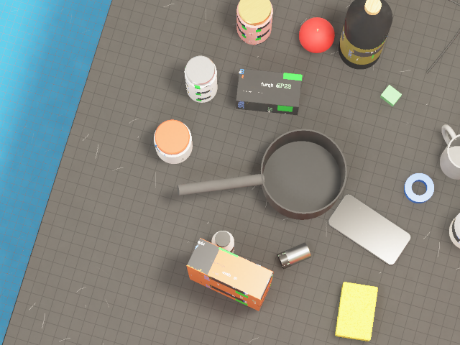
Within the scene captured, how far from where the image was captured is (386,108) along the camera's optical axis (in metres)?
3.111

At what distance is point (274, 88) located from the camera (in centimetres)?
304.2

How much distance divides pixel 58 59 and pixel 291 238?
3.350 feet

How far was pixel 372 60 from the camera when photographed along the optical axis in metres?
3.078

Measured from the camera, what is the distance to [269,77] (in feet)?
9.996

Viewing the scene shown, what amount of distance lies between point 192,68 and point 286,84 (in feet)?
0.659

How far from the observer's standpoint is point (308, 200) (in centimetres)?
307.3

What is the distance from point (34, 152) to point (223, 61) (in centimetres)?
81.3

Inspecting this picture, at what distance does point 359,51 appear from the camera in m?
2.993

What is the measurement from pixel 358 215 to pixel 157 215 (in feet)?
1.333

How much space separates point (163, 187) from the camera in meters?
3.082

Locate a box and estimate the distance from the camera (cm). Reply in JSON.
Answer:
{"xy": [268, 91], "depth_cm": 304.1}

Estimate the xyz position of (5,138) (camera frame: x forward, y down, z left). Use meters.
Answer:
(3.775, -0.085, 0.558)

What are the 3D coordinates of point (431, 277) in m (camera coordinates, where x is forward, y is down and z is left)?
(3.048, 0.210, -0.404)

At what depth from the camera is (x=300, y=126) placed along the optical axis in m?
3.105
